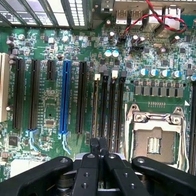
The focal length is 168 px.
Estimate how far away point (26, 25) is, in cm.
21.5
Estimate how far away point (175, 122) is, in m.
0.204
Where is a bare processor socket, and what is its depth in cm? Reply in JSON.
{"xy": [155, 138], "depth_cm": 21.0}
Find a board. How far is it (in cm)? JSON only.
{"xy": [72, 145], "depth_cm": 21.7}
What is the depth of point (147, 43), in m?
0.213
